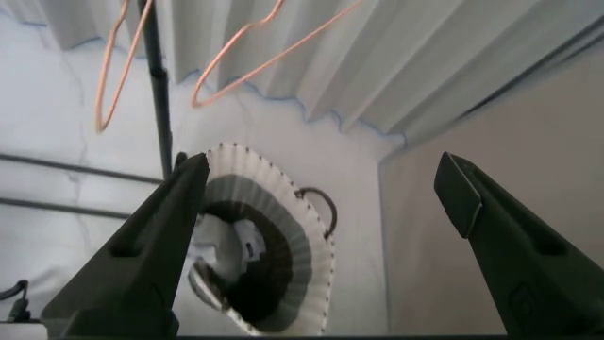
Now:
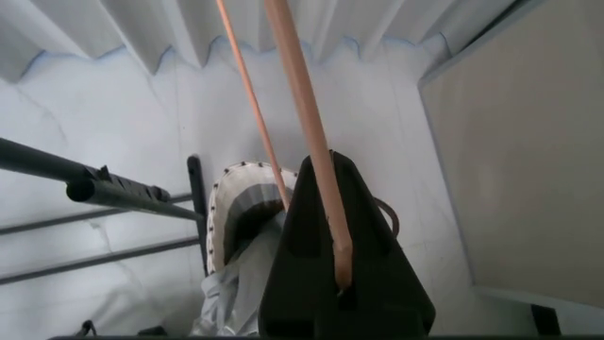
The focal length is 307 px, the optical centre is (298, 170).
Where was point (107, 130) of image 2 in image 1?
[120, 110]
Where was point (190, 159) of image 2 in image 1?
[180, 153]
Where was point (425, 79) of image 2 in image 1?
[384, 160]
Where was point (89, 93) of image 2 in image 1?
[119, 79]
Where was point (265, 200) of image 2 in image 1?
[233, 199]
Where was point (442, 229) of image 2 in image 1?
[371, 284]
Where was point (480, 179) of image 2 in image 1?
[410, 243]
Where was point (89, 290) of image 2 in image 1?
[38, 233]
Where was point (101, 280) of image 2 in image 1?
[55, 228]
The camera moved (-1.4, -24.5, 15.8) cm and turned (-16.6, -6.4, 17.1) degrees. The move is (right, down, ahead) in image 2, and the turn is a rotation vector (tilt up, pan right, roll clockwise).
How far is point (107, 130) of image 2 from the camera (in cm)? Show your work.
In image 1: (120, 110)
Lens distortion: small
With the camera's turn undone = (120, 110) rotated by (16.6, 6.4, -17.1) degrees = (129, 71)
Shift in y = 71 − 130 = -59 px
Pixels from centre = 71 − 170 = -99 px
Depth = (focal length × move down − pixels from centre × move ahead) ÷ shift = (307 × (-24.5) − (-99) × 15.8) ÷ (-59) = (-7521.5 − (-1564.2)) ÷ (-59) = -5957.3 ÷ (-59) = 101.0 cm
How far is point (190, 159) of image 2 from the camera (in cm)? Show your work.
In image 1: (180, 153)
Lens distortion: small
With the camera's turn undone = (180, 153) rotated by (16.6, 6.4, -17.1) degrees = (200, 95)
Shift in y = 95 − 159 = -64 px
Pixels from centre = 95 − 170 = -75 px
Depth = (focal length × move down − pixels from centre × move ahead) ÷ shift = (307 × (-24.5) − (-75) × 15.8) ÷ (-64) = (-7521.5 − (-1185)) ÷ (-64) = -6336.5 ÷ (-64) = 99.0 cm
